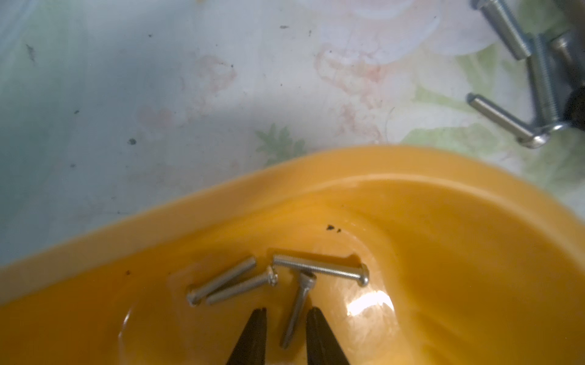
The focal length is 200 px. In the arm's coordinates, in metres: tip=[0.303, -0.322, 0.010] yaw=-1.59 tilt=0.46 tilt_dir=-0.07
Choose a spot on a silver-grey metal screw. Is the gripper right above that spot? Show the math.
Silver-grey metal screw: pixel (358, 274)
Spot straight below the gripper: (286, 311)
Error right in the picture ≈ 0.032 m
Error up in the picture ≈ 0.019 m
Picture right, in the arm's axes = (cos(yaw), sin(yaw)) = (cos(-1.59), sin(-1.59)) = (-0.019, -1.000)
Picture up, in the arm's axes = (-sin(yaw), cos(yaw)) = (1.000, -0.019)
Move = error right · picture right + error up · picture up = 0.032 · (-0.019, -1.000) + 0.019 · (1.000, -0.019) = (0.018, -0.032) m
Target = tip + move = (0.303, -0.322) + (0.018, -0.032) = (0.321, -0.354) m
Distance to move = √(0.018² + (-0.032)²) = 0.037 m
Lined up (within 0.02 m)? 0.037 ≥ 0.02, so no
